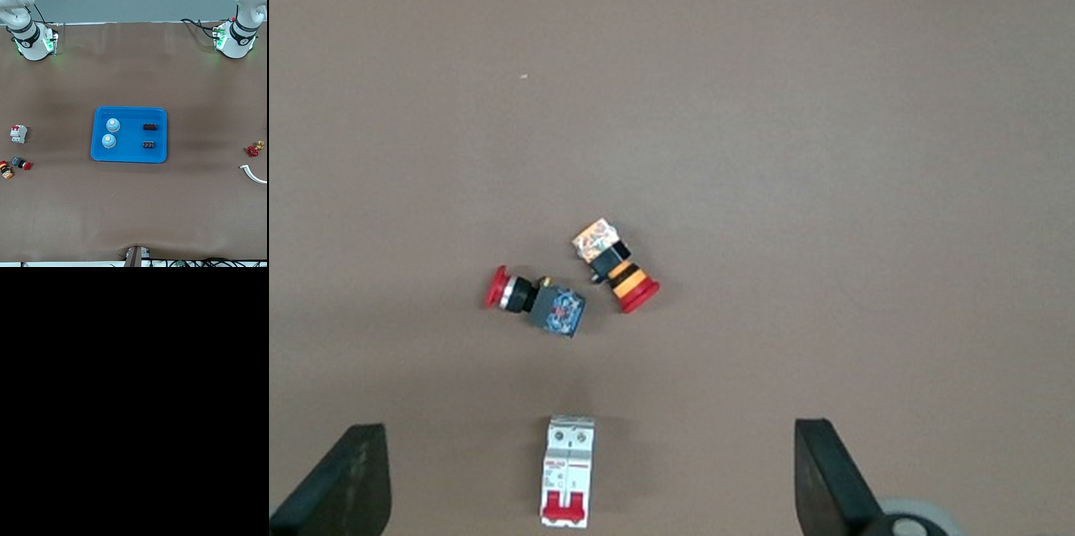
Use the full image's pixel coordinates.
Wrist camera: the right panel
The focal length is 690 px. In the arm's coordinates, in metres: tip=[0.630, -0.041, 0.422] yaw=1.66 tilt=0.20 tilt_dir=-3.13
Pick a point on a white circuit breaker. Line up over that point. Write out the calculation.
White circuit breaker: at (570, 470)
Where the gripper would land: (612, 295)
Offset right in the image: about -0.034 m
Offset up in the image: about -0.129 m
Image right, in the arm's axes = (cos(yaw), sin(yaw)) = (cos(1.66), sin(1.66)) = (-0.089, 0.996)
Image up, in the arm's axes = (-sin(yaw), cos(yaw)) = (-0.996, -0.089)
Move = offset right * image right + offset up * image up = -0.034 * (-0.089, 0.996) + (-0.129) * (-0.996, -0.089) = (0.132, -0.022) m
Goal = tip + move = (0.630, -0.041) + (0.132, -0.022) = (0.762, -0.063) m
Length of the move = sqrt(0.132^2 + (-0.022)^2) = 0.134 m
Lined up to begin with (within 0.02 m)? 0.134 >= 0.02, so no
